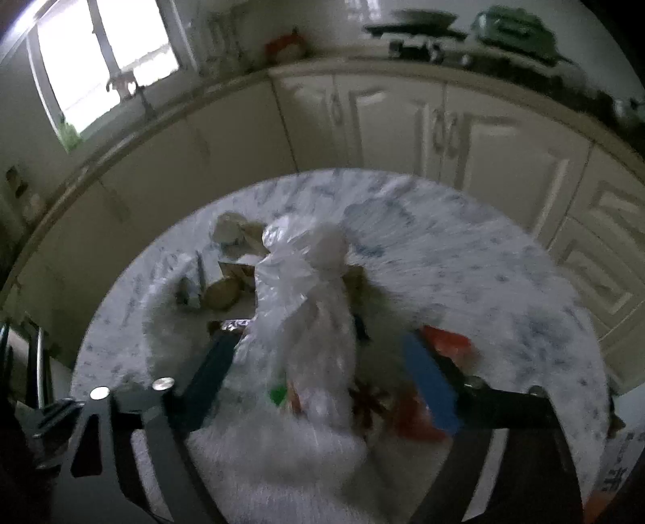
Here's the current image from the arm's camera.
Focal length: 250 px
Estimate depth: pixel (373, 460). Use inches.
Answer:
4.4 in
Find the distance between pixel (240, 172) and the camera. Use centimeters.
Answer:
109.1 cm
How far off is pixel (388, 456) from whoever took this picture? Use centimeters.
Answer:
11.0 cm
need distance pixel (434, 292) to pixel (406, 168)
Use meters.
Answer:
0.719 m
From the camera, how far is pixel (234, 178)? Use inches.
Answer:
42.8 in
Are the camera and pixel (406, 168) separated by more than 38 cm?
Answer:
yes
